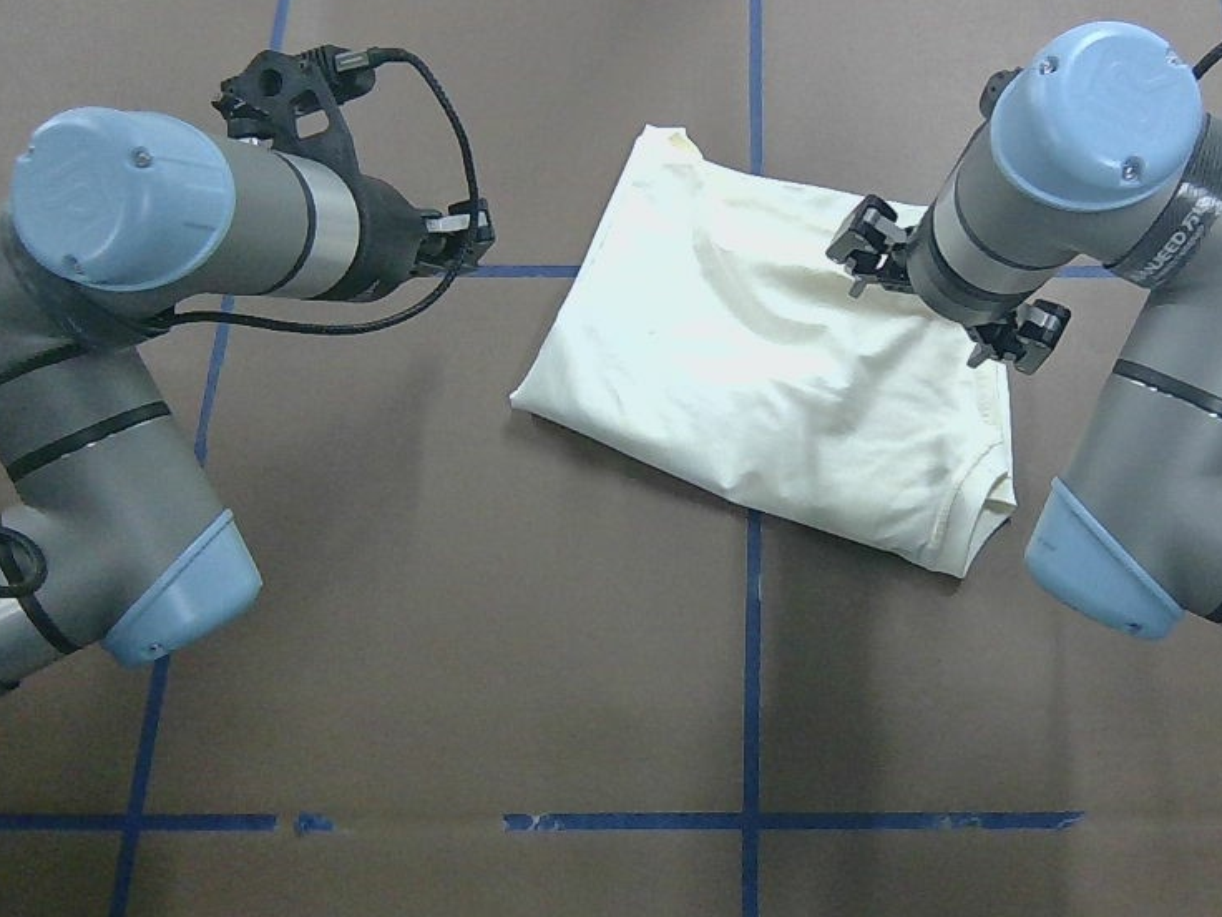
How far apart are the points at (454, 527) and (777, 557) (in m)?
0.231
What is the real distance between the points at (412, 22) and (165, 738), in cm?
59.1
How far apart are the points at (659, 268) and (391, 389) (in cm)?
21.8
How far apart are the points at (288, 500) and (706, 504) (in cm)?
29.8
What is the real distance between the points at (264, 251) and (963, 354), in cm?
49.8
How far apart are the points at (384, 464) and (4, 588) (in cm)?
33.0
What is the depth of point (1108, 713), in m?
0.787
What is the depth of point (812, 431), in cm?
82.8
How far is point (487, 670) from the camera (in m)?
0.791
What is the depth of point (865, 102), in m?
0.957
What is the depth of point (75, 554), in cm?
52.8
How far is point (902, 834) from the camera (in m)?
0.758
